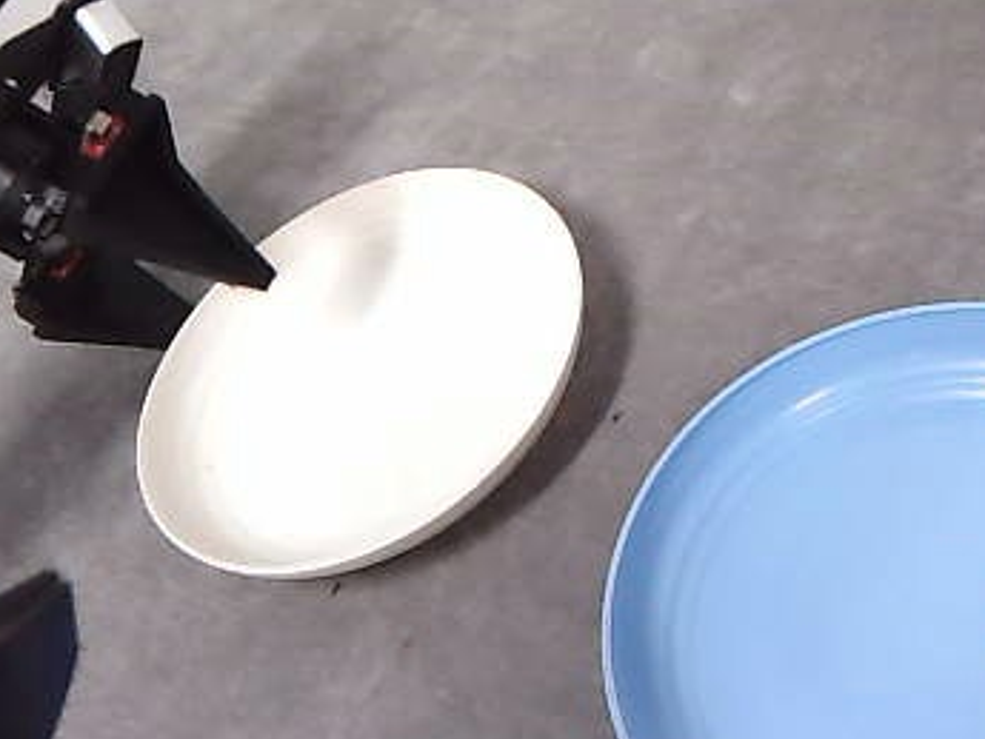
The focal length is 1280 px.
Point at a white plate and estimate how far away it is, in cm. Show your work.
Location: (366, 369)
Edges: (180, 552), (550, 204)
Size in pixels = √((550 - 180)² + (552 - 204)²) = 508 px
Actual size ≈ 19.7 cm
Depth = focal length · actual size / size in pixels = 1280 · 19.7 / 508 = 49.6 cm
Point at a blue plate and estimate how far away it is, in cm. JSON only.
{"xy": [980, 632], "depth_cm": 36.7}
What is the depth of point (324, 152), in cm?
65.9
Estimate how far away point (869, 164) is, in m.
0.502
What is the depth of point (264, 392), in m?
0.552
